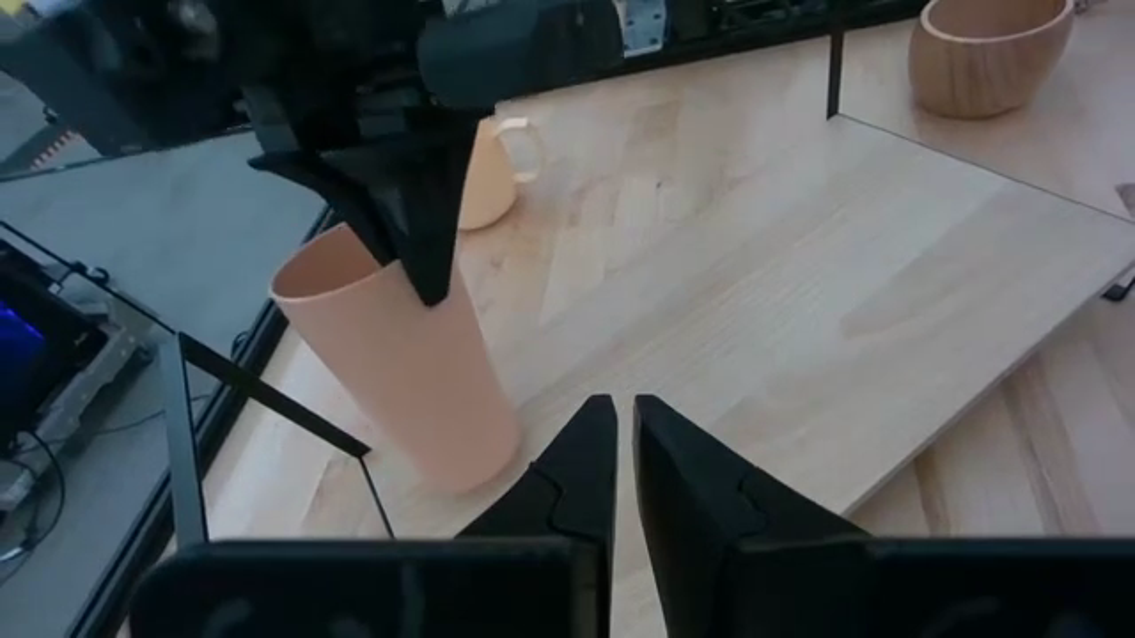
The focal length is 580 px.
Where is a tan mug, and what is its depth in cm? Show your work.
Location: (493, 178)
Edges: (492, 222), (518, 117)
Size in the image = √((518 - 492)² + (222 - 117)²) = 108 px
Real size ≈ 9.3 cm
Depth = focal length · real size / size in the image = 580 · 9.3 / 108 = 49.9 cm
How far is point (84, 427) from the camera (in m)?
1.896
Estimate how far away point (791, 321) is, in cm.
31.7
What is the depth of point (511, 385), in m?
0.350
